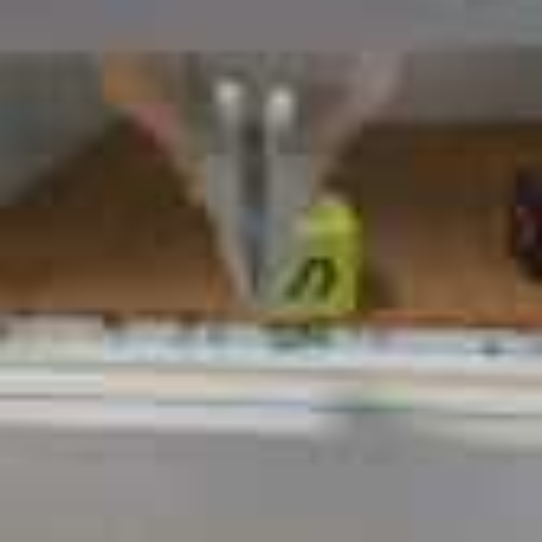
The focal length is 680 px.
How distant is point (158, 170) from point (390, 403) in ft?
0.752

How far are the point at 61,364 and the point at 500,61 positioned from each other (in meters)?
0.385

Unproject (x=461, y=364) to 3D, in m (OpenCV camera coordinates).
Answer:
(0.062, 0.031, 0.230)

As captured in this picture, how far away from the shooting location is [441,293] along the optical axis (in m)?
0.250

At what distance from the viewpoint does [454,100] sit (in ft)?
1.618

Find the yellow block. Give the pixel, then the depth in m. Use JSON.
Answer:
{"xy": [319, 254], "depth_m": 0.224}

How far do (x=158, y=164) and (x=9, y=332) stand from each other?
0.177 metres

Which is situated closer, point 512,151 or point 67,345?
point 67,345

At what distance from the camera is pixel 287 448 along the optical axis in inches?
7.93

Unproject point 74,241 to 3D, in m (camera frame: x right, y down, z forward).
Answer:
(-0.089, -0.013, 0.297)

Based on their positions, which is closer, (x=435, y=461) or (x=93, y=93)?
(x=435, y=461)

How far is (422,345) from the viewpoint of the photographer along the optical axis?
235 millimetres

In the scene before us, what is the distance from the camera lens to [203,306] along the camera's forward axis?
244 millimetres

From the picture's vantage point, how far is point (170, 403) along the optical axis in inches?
8.39

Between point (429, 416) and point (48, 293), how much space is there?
0.144 meters

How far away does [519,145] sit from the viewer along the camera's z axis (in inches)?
16.97

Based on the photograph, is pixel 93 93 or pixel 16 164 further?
pixel 93 93

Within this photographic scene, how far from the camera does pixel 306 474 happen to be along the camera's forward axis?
0.203 m
